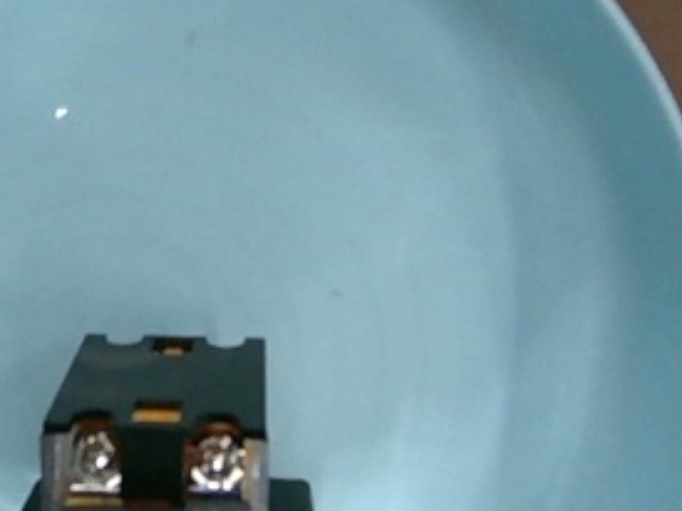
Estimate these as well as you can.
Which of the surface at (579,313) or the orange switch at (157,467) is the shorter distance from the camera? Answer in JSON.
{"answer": "orange switch at (157,467)"}
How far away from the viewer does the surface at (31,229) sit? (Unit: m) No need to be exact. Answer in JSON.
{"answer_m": 0.14}
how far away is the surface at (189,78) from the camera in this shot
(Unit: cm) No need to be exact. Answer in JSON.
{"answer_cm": 14}
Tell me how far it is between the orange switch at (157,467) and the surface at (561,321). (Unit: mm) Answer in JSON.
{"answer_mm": 73}
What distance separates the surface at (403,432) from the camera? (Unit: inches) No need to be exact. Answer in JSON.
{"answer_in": 6}
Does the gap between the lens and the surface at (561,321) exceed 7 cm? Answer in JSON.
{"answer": true}
